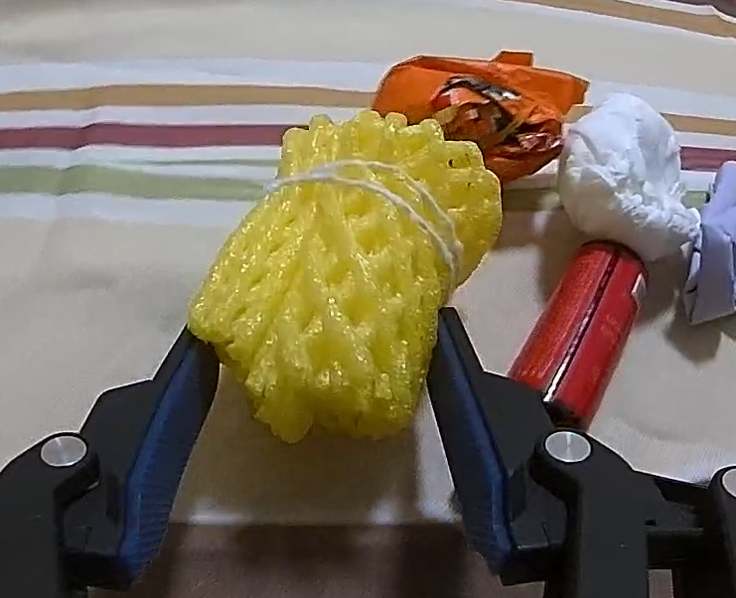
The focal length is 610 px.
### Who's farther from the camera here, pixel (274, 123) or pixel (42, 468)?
I think pixel (274, 123).

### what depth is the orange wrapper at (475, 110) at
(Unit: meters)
The camera is 0.150 m from the orange wrapper at (475, 110).

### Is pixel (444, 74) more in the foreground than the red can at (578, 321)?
no

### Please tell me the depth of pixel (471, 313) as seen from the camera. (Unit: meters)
Its depth is about 0.160 m.

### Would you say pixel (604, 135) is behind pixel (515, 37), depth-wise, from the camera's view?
no

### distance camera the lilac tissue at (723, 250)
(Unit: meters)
Somewhere near 0.144 m.

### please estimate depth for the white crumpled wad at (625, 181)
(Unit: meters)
0.141 m, roughly.

